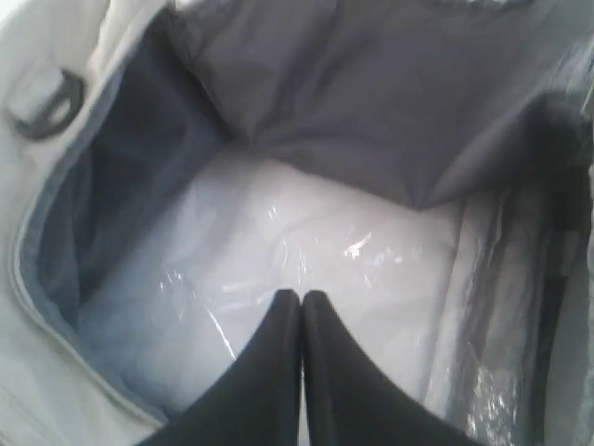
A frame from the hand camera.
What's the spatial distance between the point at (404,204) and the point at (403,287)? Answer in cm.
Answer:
5.4
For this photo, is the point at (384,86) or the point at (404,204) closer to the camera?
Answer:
point at (404,204)
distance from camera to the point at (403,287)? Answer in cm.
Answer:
29.6
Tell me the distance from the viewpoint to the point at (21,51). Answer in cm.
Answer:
29.4
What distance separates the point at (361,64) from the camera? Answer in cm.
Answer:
37.9
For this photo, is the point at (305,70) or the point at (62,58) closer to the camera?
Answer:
point at (62,58)
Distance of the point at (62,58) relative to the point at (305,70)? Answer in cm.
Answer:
17.3
